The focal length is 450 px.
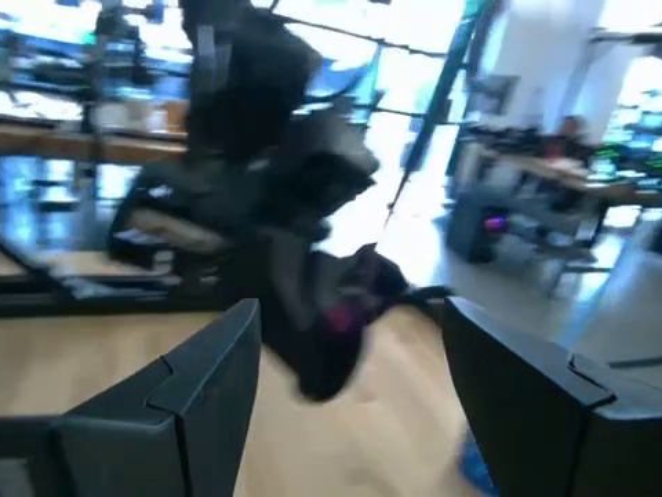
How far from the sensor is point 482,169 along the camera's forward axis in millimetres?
4049

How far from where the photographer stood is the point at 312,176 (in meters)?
0.250

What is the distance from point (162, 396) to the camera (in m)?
0.061

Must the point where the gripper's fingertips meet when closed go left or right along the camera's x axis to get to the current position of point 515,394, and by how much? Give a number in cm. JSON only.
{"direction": "right", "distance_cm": 2.5}

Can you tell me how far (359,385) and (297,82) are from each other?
1.203ft

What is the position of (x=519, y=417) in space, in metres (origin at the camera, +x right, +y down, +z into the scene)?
(0.033, 0.030, 0.080)

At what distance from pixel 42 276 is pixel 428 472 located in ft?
1.554

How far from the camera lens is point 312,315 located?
224 millimetres

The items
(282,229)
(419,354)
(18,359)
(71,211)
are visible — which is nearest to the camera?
(282,229)

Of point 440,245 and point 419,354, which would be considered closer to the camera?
point 419,354

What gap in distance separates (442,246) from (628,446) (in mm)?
3895

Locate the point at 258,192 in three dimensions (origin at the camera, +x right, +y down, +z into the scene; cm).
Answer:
(-4.1, -3.2, 25.7)

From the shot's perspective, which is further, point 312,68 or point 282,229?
point 312,68

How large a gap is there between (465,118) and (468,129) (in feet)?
0.452

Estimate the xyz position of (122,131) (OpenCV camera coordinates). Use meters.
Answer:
(-0.711, -0.397, 1.509)

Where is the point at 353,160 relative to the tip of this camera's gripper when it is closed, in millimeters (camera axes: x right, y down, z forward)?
(4, -66, 137)

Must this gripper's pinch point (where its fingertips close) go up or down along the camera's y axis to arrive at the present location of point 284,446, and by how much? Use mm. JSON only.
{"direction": "down", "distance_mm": 167}

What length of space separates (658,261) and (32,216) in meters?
5.490

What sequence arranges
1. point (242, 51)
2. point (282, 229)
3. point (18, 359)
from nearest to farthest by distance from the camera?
point (282, 229) < point (242, 51) < point (18, 359)

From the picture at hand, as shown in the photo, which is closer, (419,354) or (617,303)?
(419,354)

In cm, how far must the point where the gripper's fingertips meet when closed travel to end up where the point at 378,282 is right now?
17.8

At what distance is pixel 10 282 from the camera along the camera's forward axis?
53.9cm

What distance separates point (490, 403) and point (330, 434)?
38.9 cm

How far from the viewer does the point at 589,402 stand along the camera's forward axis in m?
0.064

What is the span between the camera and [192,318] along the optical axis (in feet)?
1.919

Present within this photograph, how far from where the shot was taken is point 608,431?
6.0 centimetres

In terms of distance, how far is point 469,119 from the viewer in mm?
4356
